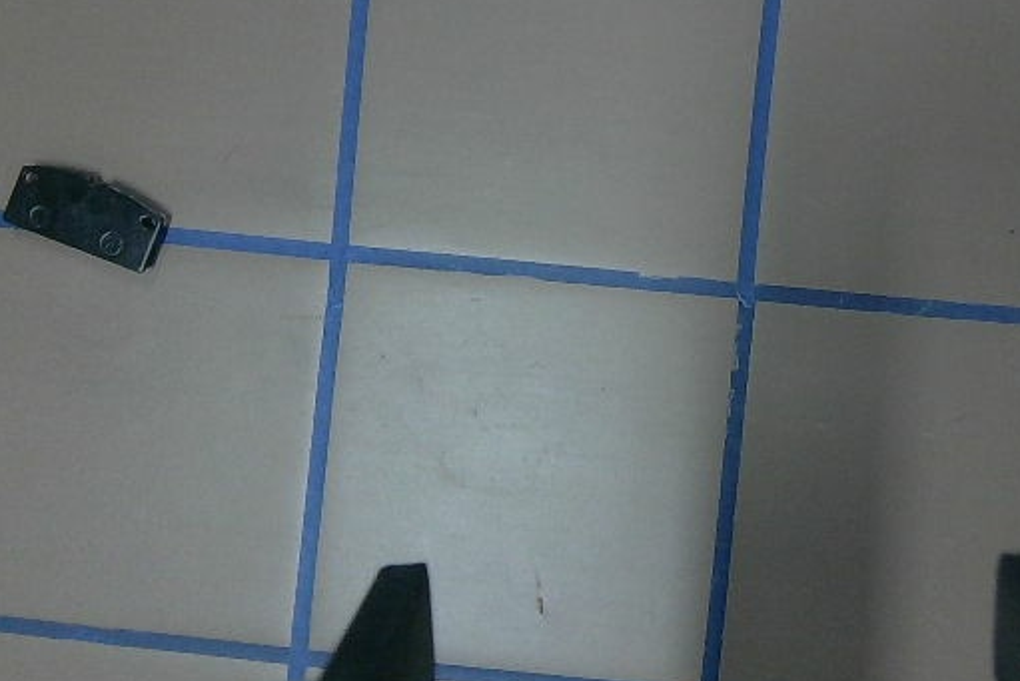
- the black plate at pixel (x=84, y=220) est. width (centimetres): 4.2
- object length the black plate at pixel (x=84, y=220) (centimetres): 9.2
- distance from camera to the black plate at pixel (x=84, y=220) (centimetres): 53.4
